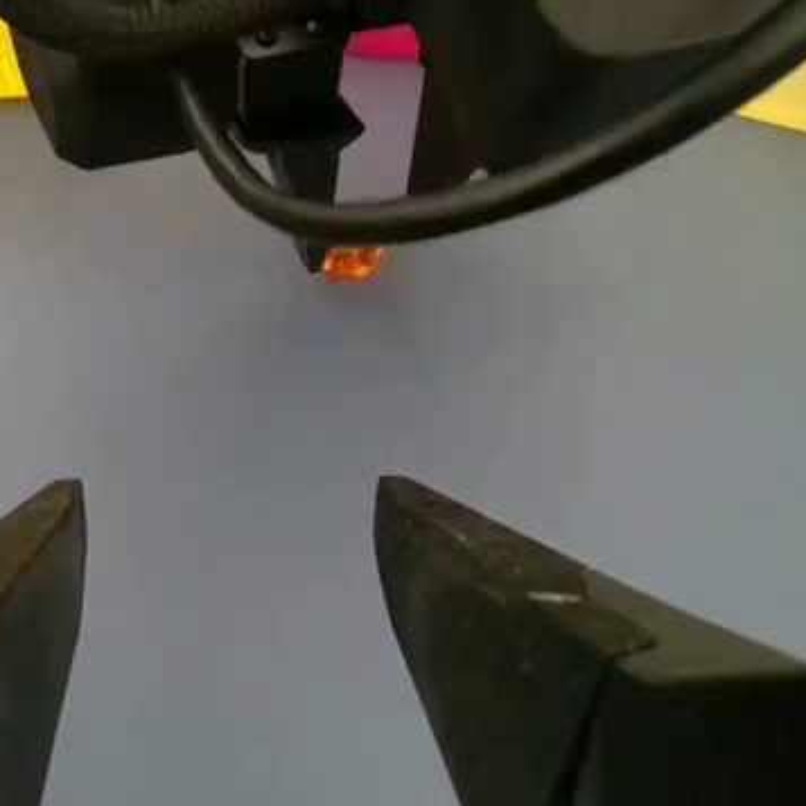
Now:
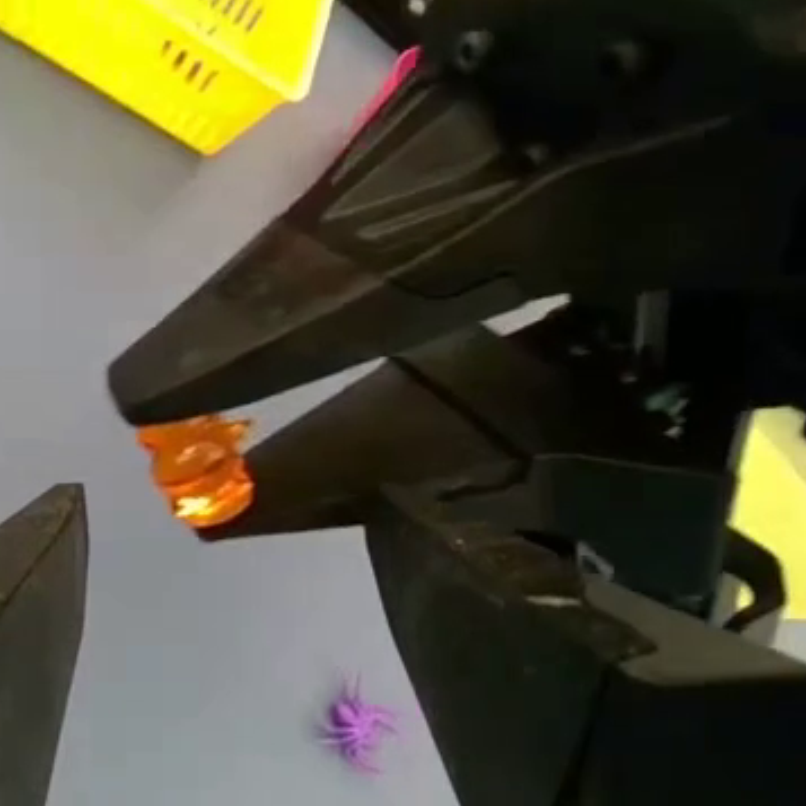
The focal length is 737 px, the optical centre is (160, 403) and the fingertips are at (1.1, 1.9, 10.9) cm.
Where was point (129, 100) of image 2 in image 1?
[4, 90]
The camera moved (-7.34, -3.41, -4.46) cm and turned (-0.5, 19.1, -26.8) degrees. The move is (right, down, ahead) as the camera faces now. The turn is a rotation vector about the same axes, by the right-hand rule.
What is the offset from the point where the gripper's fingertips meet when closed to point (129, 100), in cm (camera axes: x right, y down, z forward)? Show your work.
In image 1: (4, 90)
Lens distortion: small
With the camera's turn undone = (4, 90) rotated by (0.5, -19.1, 26.8) degrees = (-86, -49)
Parallax in x = -86 - 129 = -215 px
Pixels from centre = -86 - 160 = -246 px
Depth = (focal length · move right - pixels from centre · move ahead) / parallax = (737 · (-7.34) - (-246) · (-4.46)) / (-215) = (-5409.58 - 1097.16) / (-215) = -6506.74 / (-215) = 30.3 cm
Right of the camera = (x - centre x) · depth / focal length = (129 - 160) · 30.3 / 737 = -1.3 cm
Down from the camera = (y - centre y) · depth / focal length = (100 - 403) · 30.3 / 737 = -12.5 cm
Offset = (right, down, depth) - fingertips = (-1.3, -12.5, 30.3) - (1.1, 1.9, 10.9) = (-2.4, -14.4, 19.4) cm
Is that point where the fingertips would close? no
